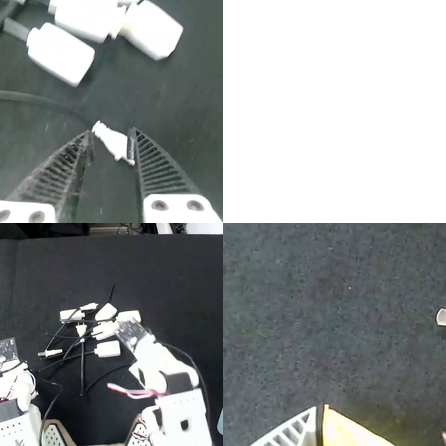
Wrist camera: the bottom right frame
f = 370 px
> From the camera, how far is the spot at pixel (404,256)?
About 153mm
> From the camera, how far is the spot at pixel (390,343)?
About 146mm
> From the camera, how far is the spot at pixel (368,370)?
About 144mm
